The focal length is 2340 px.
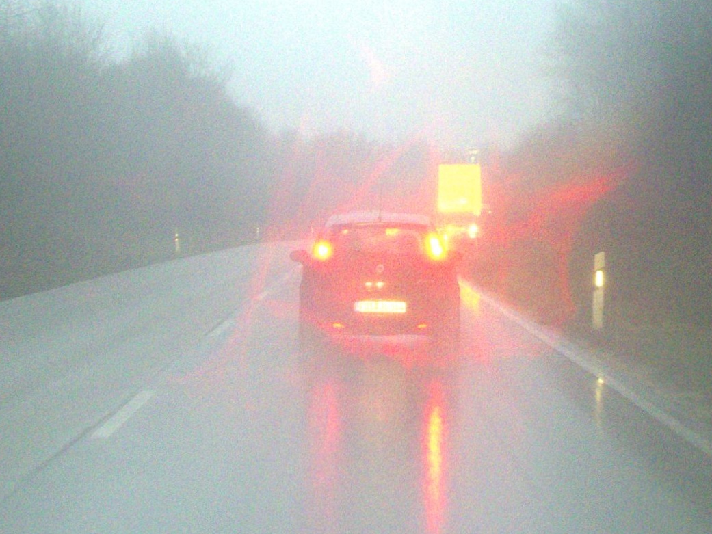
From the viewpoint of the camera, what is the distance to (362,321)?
910 inches

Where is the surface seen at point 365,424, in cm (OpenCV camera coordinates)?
(9, 154, 2303)

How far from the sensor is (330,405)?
2311 cm

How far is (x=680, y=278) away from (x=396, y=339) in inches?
271

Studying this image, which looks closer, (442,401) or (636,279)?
(442,401)

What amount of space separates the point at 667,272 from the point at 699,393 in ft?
31.8

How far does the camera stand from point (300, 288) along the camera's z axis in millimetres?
22942

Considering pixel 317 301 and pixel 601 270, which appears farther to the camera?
pixel 601 270

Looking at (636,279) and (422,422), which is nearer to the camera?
(422,422)

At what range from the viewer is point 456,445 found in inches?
908

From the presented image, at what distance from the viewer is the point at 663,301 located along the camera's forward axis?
29108 mm

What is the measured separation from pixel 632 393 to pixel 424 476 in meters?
6.43

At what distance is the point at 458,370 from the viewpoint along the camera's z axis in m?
23.0

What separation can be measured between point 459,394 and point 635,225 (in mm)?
6757

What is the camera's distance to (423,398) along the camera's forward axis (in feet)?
75.4

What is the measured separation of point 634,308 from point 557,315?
97 cm

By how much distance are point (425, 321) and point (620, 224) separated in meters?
6.51

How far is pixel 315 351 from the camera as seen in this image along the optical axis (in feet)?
75.5

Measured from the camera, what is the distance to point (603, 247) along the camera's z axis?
29114 millimetres

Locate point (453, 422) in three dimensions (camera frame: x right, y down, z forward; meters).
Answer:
(0.96, 1.51, 23.02)

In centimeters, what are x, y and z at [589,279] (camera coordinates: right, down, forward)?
(291, 16, 2911)
